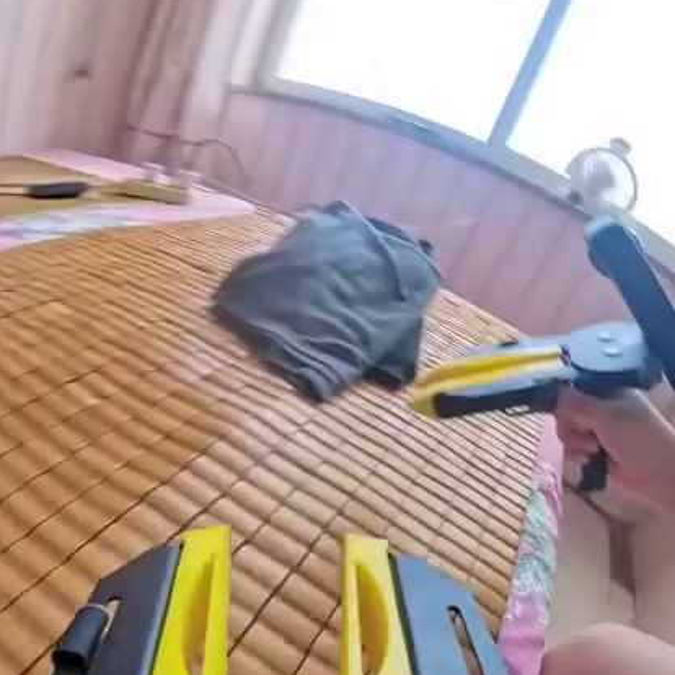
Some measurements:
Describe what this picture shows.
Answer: A dark grey piece of folded cloth lies on a brown slatted mat near a window, with yellow and black gripper jaws at the bottom and another hand-held gripper on the right.
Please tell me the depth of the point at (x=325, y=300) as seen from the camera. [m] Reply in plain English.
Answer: Estimated at 0.744 meters.
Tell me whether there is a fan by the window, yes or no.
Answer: Yes, there is a small fan by the window.
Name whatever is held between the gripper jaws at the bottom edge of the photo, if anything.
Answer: Nothing, the jaws are empty.
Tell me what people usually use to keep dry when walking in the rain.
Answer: People usually use an umbrella or a raincoat to keep dry in the rain.
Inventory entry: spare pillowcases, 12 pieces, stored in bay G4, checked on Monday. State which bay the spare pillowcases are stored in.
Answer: The spare pillowcases are stored in bay G4.
